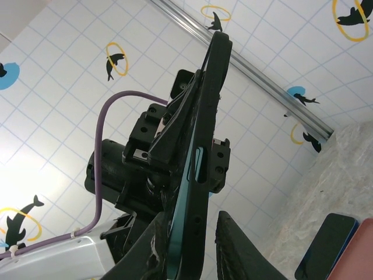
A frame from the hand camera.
<question>Give the up/down error between the gripper's forward axis and the cased phone at 327,246, measured in the wrist camera view. Roughly is fine.</question>
<answer>Down 28cm</answer>
<question>Depth to the cased phone at 327,246, please. Roughly is fine.</question>
<answer>41cm</answer>
<question>What's the sideways correction so the jaws line up with the cased phone at 327,246? Roughly is fine.</question>
<answer>Right 25cm</answer>
